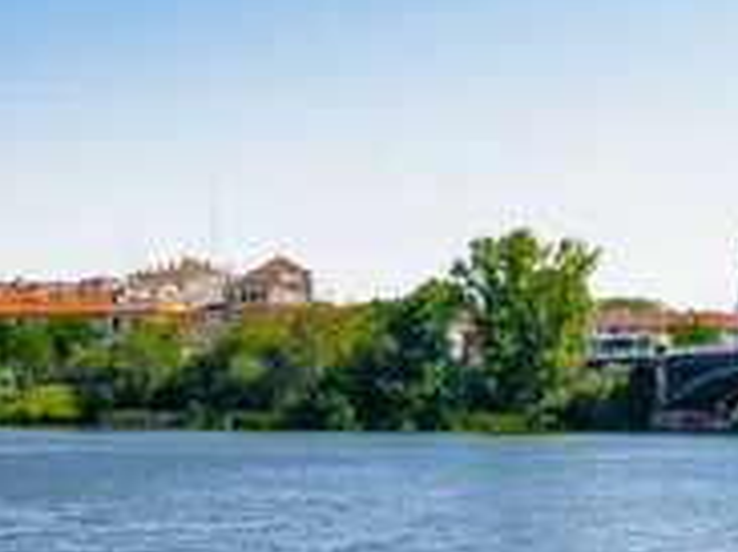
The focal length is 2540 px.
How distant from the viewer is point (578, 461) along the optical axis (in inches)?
2925

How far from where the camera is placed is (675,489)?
5766 centimetres

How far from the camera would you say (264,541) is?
4010 cm

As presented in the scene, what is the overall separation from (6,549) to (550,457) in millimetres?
40459

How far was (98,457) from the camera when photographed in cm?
7499

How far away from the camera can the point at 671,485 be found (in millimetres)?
59657

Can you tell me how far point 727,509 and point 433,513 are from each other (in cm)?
629

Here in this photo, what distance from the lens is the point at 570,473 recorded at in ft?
216

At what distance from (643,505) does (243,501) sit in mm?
7907

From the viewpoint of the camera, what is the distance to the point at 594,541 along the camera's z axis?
41228 mm

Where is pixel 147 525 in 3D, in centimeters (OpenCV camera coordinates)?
(-380, 430, 4351)

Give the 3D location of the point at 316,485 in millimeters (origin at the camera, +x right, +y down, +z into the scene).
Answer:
(-1191, 4758, 57747)

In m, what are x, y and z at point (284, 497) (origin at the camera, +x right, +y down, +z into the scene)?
(-1.75, 4.59, 52.66)

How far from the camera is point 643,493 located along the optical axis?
5584 centimetres

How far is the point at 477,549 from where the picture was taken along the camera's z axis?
39.1 metres
